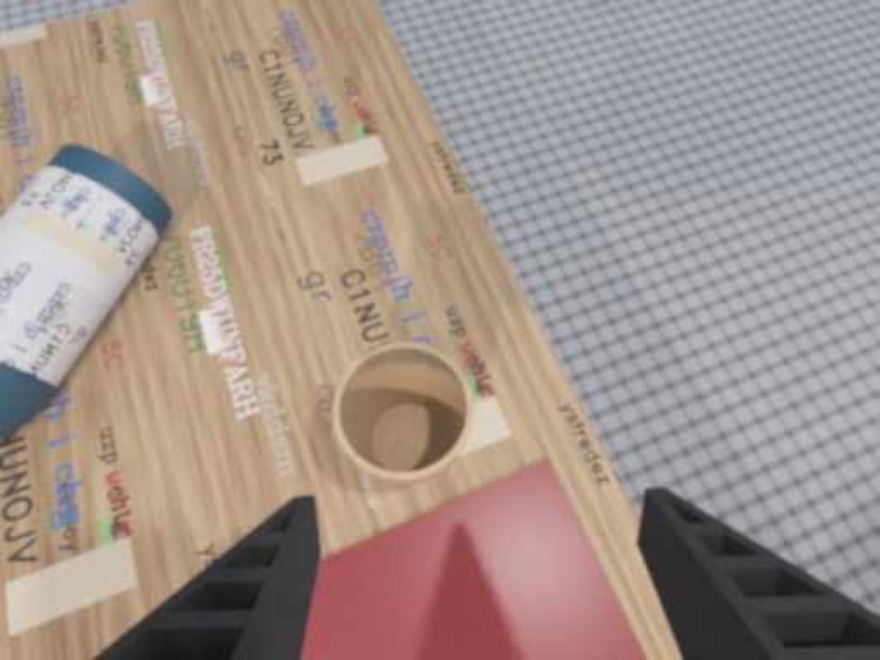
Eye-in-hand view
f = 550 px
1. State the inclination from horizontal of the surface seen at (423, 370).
85°
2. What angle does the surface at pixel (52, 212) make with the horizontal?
13°
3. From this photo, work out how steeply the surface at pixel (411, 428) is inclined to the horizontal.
0°
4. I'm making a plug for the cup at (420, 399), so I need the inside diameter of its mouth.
5 cm
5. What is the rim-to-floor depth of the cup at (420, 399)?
6 cm
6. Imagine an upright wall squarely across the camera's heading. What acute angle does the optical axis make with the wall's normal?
67°
